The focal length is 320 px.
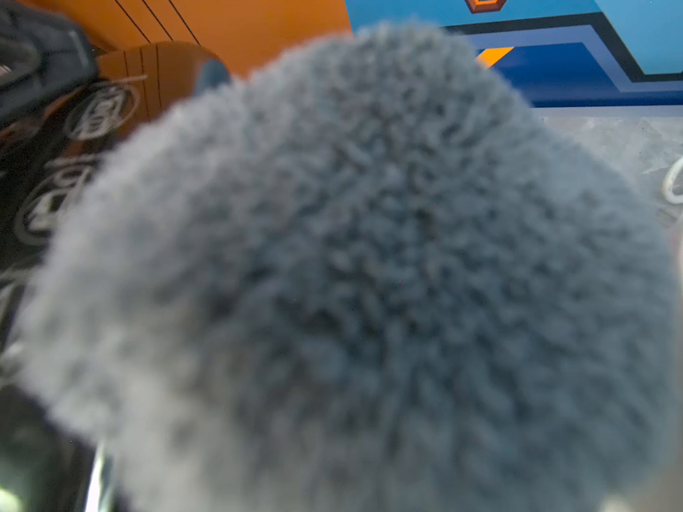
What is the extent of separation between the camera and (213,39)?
411 mm

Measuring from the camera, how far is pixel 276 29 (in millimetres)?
377

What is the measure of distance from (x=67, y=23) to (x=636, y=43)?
429 mm

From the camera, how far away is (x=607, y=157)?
0.296m

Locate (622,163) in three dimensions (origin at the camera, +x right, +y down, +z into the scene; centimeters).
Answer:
(27.2, -8.4, 28.9)

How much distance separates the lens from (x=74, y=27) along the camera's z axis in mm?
108

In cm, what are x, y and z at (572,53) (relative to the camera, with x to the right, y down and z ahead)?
(23.6, -19.3, 31.0)

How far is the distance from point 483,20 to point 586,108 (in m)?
0.141

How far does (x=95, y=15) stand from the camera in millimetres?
423

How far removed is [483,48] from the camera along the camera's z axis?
12.96 inches

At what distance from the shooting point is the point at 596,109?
1.047 feet

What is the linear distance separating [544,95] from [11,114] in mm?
437

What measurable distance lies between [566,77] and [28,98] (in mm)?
430

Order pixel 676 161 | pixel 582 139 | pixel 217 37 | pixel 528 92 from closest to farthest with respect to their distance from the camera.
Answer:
1. pixel 676 161
2. pixel 582 139
3. pixel 528 92
4. pixel 217 37

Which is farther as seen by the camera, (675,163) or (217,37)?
(217,37)

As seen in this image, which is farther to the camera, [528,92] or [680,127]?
[528,92]

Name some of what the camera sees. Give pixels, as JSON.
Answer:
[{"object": "grey cloth", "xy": [353, 272]}]

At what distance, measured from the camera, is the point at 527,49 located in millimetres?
317
